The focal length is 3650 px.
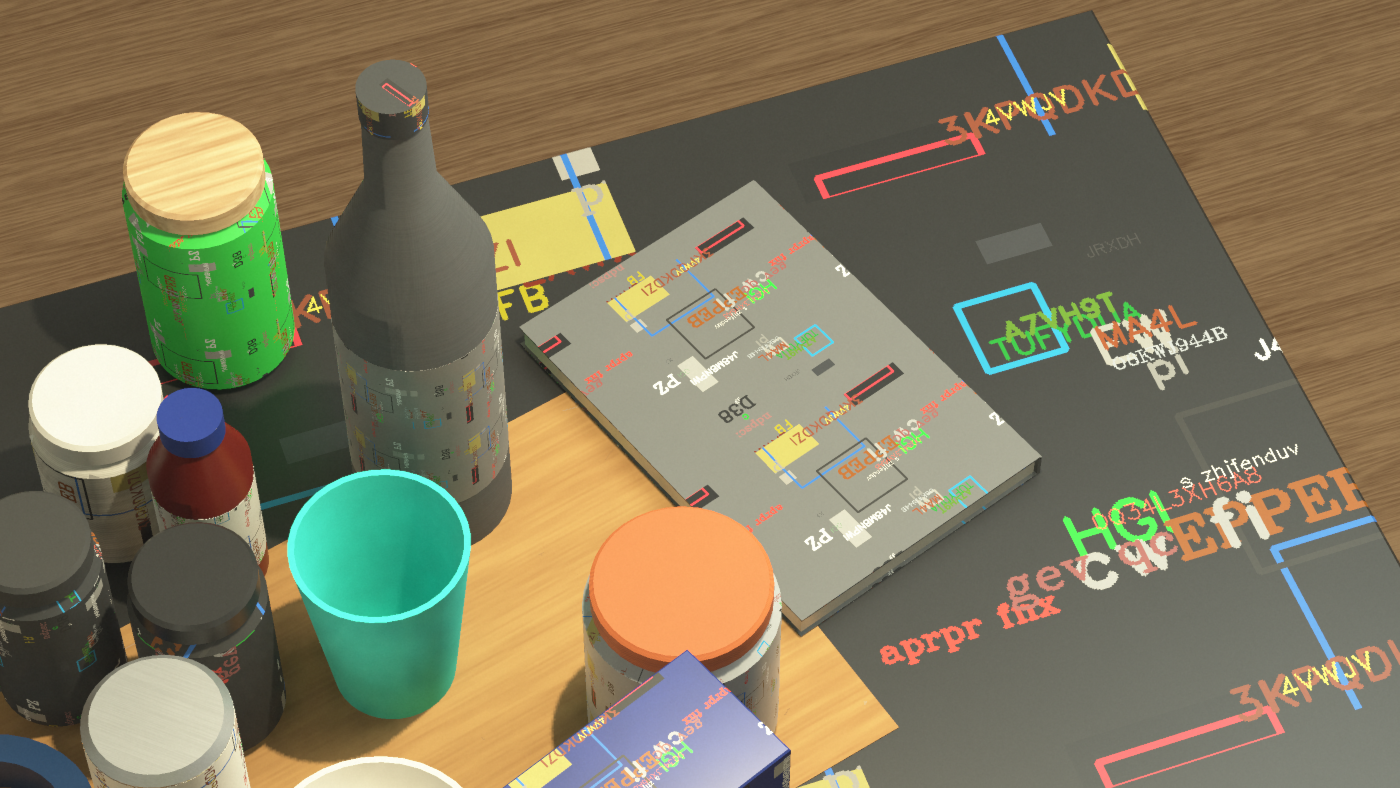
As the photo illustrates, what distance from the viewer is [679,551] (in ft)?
5.31

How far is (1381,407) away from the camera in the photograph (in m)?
2.67

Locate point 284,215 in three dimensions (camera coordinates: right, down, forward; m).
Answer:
(-0.317, -0.136, 2.782)

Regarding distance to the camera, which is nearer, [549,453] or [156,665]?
[156,665]

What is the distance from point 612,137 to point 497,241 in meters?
0.97

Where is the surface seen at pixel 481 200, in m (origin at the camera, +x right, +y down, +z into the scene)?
(-0.113, -0.100, 1.884)

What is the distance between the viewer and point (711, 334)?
1.81 m

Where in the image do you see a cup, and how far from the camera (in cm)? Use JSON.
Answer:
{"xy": [383, 572], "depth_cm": 170.7}

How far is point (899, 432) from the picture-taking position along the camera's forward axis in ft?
5.84

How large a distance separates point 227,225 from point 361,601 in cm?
18.7

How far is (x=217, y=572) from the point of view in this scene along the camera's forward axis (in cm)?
161.5

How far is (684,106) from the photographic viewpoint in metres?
2.85

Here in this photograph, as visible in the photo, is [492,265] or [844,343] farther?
[844,343]

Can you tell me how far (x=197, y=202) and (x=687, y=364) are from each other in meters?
0.26

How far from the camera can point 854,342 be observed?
1811 mm

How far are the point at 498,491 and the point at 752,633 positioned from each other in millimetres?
200

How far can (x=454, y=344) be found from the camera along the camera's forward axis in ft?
5.34

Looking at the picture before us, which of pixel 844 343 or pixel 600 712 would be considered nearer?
pixel 600 712
